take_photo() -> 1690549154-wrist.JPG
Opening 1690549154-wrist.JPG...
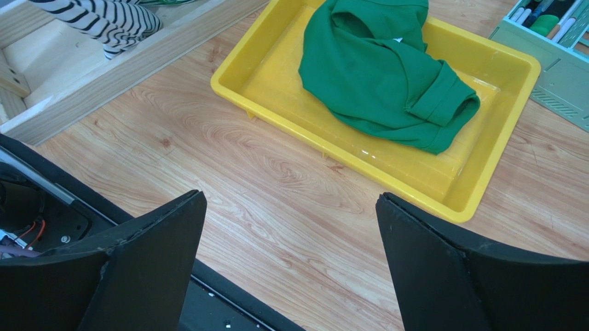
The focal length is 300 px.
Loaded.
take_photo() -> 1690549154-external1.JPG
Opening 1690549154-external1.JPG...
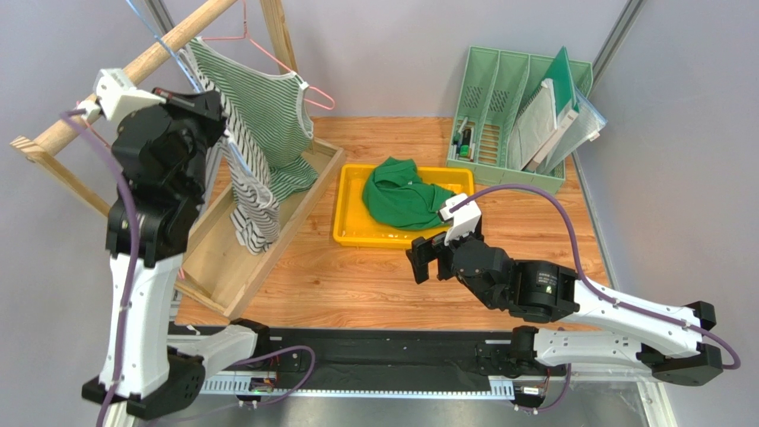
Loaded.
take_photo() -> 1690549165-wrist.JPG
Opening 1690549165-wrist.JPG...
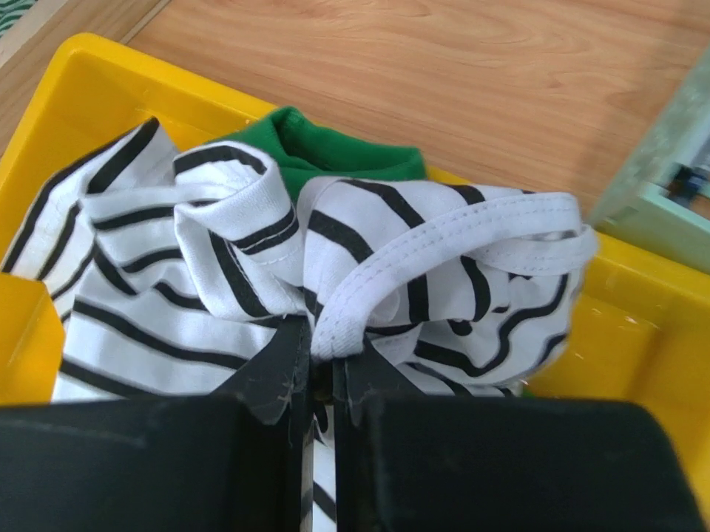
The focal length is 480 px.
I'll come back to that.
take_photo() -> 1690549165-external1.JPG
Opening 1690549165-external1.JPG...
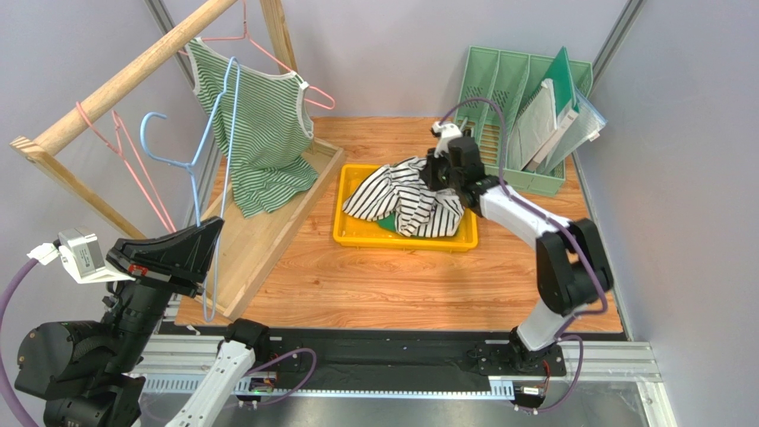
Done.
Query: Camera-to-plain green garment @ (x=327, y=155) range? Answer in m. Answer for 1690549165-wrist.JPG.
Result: 0.182 m
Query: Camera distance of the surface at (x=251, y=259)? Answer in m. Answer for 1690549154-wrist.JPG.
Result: 0.396 m
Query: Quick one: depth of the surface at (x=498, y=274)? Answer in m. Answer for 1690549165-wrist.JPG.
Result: 0.133 m
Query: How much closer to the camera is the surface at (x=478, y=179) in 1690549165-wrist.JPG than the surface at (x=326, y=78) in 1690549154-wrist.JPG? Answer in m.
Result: 0.137 m
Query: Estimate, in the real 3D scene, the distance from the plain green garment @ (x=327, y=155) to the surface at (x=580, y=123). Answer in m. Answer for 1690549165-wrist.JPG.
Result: 0.167 m
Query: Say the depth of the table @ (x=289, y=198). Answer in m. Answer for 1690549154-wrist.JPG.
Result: 0.417 m
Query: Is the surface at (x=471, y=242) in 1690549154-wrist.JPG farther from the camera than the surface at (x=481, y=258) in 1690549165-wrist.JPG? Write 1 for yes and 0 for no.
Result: 0
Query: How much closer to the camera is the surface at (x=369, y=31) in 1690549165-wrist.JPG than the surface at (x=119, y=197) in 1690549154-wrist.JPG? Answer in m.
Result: 0.141 m
